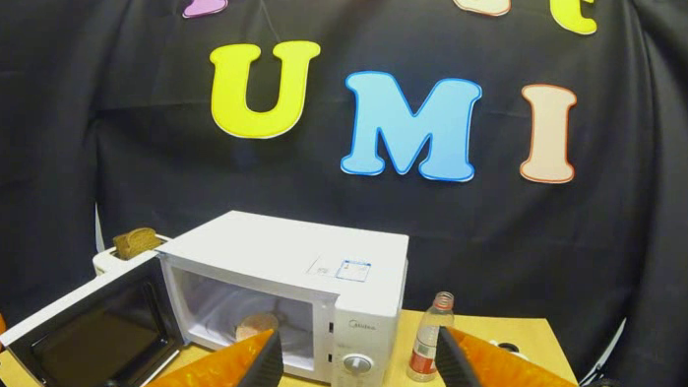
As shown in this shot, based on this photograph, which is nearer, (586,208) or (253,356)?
(253,356)

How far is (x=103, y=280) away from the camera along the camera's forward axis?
1.085 ft

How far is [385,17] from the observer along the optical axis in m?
0.741

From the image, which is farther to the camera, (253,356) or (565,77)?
(565,77)

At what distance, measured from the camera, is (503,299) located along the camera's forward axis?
0.745 m

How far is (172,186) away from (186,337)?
558 mm

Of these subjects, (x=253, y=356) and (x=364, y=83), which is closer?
(x=253, y=356)

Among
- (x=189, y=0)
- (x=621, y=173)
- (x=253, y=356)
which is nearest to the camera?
(x=253, y=356)

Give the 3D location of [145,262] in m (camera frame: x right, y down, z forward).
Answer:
(-0.307, 0.117, 0.408)

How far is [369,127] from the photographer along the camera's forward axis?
783 mm

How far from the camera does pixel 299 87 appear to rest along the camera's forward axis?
0.799 m

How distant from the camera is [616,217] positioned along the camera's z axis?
0.650 m

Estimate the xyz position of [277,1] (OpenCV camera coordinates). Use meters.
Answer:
(-0.208, -0.659, 0.779)

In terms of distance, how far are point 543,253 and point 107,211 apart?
1280 millimetres

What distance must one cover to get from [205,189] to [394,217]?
551 mm

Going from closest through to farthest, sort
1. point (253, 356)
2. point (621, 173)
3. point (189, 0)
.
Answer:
point (253, 356), point (621, 173), point (189, 0)

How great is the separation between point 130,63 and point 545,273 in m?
1.430

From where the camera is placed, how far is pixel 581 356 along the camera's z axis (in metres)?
0.696

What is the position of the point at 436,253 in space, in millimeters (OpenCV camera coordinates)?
(237, 175, 777)

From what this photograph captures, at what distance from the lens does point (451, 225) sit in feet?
2.503

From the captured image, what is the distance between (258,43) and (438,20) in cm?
51.2

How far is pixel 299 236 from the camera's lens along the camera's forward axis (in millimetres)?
570

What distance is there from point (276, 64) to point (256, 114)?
0.171 metres
